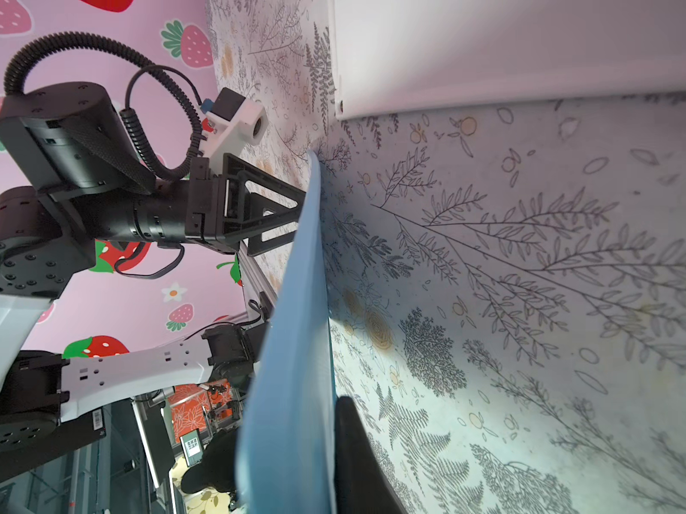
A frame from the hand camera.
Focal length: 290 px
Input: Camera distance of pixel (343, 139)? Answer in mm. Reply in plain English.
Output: The camera is 194 millimeters from pixel (343, 139).
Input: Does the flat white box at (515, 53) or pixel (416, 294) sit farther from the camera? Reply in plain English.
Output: It would be pixel (416, 294).
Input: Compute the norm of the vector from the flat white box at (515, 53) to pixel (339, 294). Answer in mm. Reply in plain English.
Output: Best guess: 197 millimeters.
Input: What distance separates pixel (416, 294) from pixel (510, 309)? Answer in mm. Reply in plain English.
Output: Somewhere around 55 millimeters.
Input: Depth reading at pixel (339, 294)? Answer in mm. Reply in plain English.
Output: Maybe 261 millimeters.
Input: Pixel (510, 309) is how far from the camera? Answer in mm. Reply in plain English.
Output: Roughly 127 millimeters from the viewpoint.
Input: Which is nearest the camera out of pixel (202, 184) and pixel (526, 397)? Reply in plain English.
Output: The closer one is pixel (526, 397).
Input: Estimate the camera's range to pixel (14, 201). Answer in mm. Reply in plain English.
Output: Depth: 201 millimeters.
